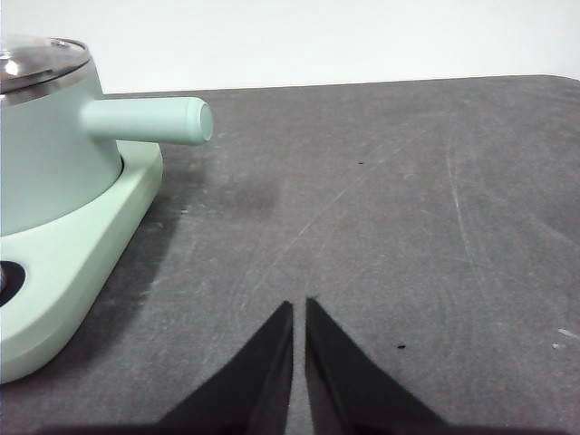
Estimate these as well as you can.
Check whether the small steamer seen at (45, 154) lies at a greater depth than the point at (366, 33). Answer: no
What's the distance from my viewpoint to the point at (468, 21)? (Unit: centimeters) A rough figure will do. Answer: 64 cm
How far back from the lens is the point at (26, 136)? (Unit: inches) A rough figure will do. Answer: 10 in
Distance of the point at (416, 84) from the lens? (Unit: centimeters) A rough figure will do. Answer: 69 cm
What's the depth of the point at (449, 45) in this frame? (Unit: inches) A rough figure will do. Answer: 26 in
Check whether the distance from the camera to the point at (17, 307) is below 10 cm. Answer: no
